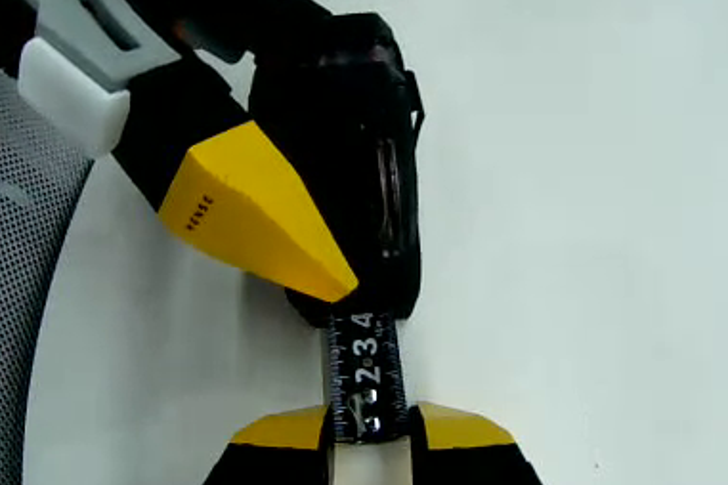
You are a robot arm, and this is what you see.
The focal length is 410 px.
With the gripper opened to 6 centimetres, will the tape measure fit between the fingers?
=> yes
how far away is the tape measure from the camera in this shot
No need to be exact. Say it as you would aloud.
=> eleven centimetres
